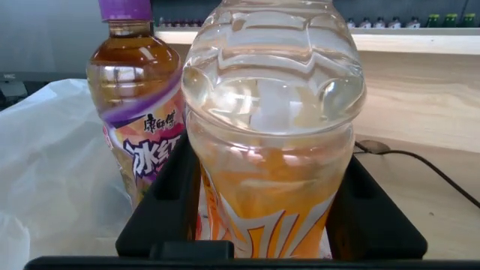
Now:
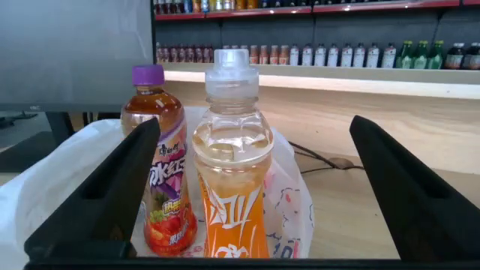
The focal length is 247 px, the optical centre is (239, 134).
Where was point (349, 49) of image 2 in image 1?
[368, 24]
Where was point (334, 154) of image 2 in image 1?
[363, 136]
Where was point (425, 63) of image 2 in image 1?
hidden
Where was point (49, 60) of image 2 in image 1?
[20, 16]
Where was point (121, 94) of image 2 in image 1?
hidden
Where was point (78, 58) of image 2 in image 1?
[56, 14]
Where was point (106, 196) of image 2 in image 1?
on the gripper
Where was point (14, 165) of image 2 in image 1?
out of view
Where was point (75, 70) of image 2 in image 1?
[53, 29]
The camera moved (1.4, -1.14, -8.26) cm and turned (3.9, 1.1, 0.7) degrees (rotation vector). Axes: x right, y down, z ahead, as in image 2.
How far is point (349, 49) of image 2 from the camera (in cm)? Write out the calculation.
Same point in image 1: (368, 24)
Lens distortion: small
Corrected for the turn = (368, 24) rotated by (-3.9, -1.1, -0.7) degrees = (357, 43)
Shift in x = 357 - 349 = 8 px, too small to triangulate
Estimated depth ≈ 158.8 cm
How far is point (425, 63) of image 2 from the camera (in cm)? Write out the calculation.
Same point in image 1: hidden, so can't triangulate
Estimated depth ≈ 146.4 cm
